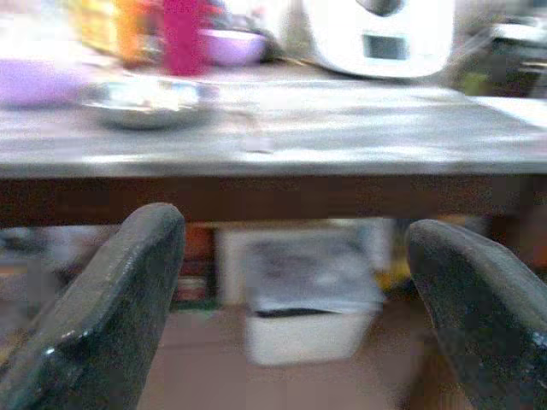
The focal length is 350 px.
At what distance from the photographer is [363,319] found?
87.1cm

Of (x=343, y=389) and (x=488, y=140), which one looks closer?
(x=488, y=140)

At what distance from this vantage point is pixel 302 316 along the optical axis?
849 mm

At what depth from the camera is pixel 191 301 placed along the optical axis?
108.0 centimetres

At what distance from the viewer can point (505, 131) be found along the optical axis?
1.581ft

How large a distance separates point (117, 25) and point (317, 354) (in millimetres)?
908

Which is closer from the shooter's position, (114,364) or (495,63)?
(114,364)

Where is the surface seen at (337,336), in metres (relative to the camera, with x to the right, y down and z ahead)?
(0.159, 0.348, 0.917)

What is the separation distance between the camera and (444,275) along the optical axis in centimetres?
8.3

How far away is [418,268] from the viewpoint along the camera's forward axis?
0.096m

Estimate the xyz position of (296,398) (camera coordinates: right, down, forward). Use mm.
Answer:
(48, 483, 866)

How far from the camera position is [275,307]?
819 mm

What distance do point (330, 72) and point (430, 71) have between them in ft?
0.703

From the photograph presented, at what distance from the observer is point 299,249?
91.2 centimetres

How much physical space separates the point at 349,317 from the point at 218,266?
0.406 m

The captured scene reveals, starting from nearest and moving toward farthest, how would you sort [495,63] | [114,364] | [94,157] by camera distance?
[114,364] < [94,157] < [495,63]

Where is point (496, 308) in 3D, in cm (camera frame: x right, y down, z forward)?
(4.1, 1.9, 6.5)

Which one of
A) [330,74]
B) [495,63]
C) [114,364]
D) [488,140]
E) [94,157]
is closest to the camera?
[114,364]

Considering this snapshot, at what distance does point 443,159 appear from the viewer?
380 mm

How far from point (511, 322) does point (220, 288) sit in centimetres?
105.5

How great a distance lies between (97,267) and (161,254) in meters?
0.017

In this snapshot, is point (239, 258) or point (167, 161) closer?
point (167, 161)

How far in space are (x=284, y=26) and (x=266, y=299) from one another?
680 millimetres
